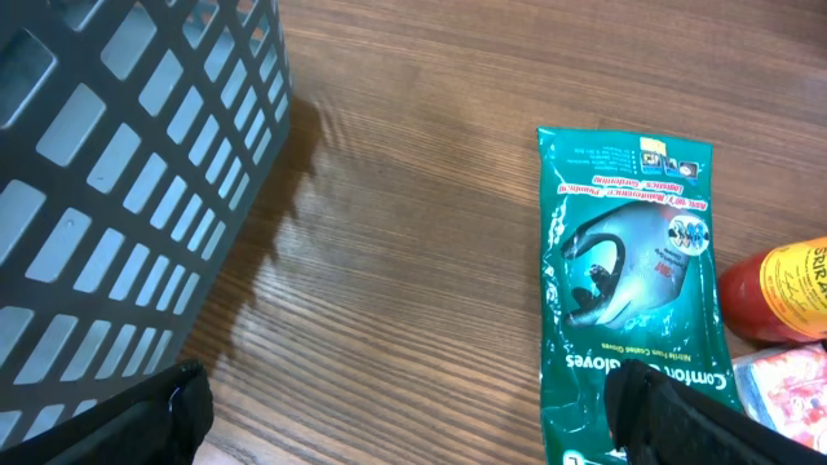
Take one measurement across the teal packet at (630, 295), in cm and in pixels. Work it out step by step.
Real size ≈ 12.3 cm
Endpoints: (545, 296), (716, 294)
Size in pixels = √((716 - 545)² + (296 - 294)²) = 171 px
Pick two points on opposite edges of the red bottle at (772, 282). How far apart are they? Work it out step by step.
Real size ≈ 6.2 cm
Endpoints: (772, 249), (772, 341)
Size in pixels = 341 - 249 = 92 px
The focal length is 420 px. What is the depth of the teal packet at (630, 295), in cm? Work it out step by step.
Distance from the camera = focal length · real size / size in pixels = 420 · 12.3 / 171 = 30.2 cm
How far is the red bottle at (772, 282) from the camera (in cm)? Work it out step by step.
Distance from the camera = focal length · real size / size in pixels = 420 · 6.2 / 92 = 28.3 cm
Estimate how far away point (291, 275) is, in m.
0.31
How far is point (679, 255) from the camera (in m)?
0.30
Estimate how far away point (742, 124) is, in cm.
36.3
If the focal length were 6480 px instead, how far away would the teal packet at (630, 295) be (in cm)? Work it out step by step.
Distance from the camera = focal length · real size / size in pixels = 6480 · 12.3 / 171 = 466.1 cm
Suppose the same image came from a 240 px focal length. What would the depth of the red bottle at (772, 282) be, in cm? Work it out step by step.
Distance from the camera = focal length · real size / size in pixels = 240 · 6.2 / 92 = 16.2 cm
